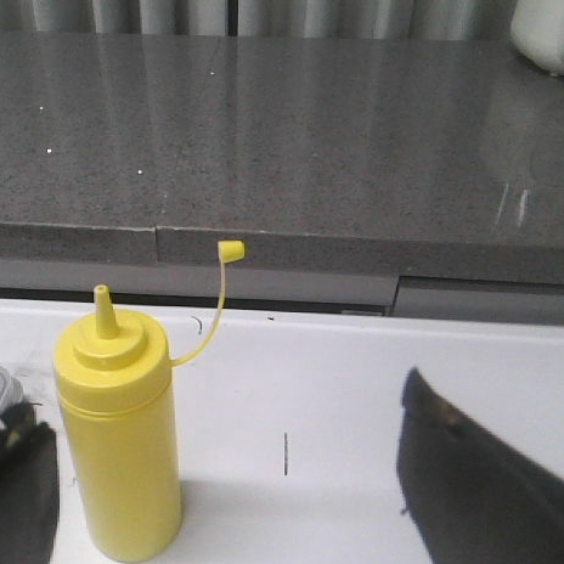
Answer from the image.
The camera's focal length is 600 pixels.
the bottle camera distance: 292 mm
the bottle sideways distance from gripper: 52 mm to the left
